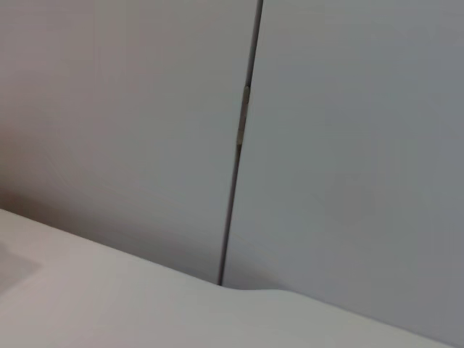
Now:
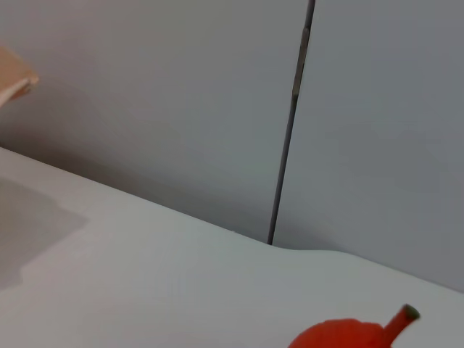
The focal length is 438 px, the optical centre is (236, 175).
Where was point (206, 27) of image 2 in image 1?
[157, 83]
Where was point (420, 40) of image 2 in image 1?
[343, 99]
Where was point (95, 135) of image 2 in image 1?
[49, 181]
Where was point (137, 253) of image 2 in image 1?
[88, 297]
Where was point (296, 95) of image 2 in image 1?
[239, 144]
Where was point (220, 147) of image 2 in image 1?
[171, 192]
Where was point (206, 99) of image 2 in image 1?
[158, 148]
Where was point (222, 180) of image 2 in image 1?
[174, 222]
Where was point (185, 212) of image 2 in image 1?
[138, 254]
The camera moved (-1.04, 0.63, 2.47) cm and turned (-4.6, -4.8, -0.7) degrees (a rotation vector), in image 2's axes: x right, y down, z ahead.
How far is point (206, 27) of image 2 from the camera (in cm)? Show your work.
In image 1: (157, 83)
Lens distortion: small
Without the rotation = (157, 83) rotated by (4.6, 4.8, 0.7) degrees = (195, 46)
Parallax in y = 46 − 27 = 19 px
Pixels from centre = 46 − 175 = -129 px
Depth = (focal length × move down − pixels from centre × move ahead) / parallax = (438 × 0.63 − (-129) × 2.47) / 19 = (275.94 − (-318.63)) / 19 = 594.57 / 19 = 31.3 cm
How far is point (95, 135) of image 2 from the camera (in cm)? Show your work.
In image 1: (49, 181)
Lens distortion: small
Without the rotation = (49, 181) rotated by (4.6, 4.8, 0.7) degrees = (91, 144)
Parallax in y = 144 − 135 = 9 px, too small to triangulate
Estimated depth ≈ 40.6 cm
